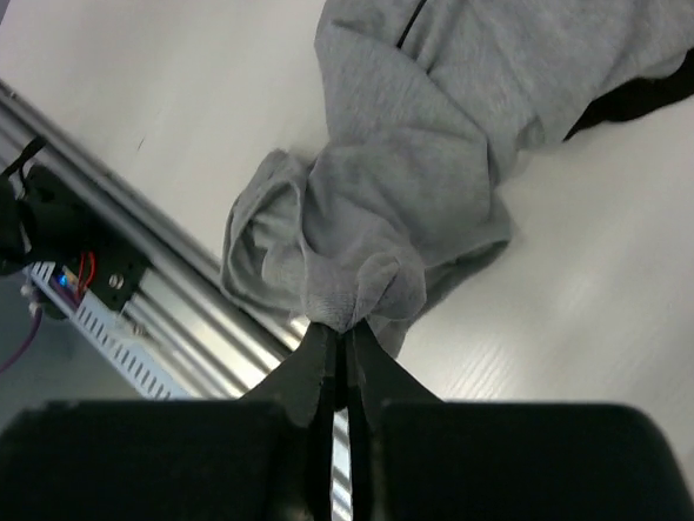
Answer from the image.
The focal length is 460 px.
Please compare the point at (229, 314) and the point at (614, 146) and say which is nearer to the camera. point at (614, 146)
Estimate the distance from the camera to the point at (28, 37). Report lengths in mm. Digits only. 539
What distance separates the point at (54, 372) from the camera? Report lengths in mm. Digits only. 513
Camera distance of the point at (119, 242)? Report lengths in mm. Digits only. 464
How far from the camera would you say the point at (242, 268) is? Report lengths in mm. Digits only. 380
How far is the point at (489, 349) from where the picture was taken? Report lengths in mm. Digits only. 338
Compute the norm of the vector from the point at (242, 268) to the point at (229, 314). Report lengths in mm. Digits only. 68
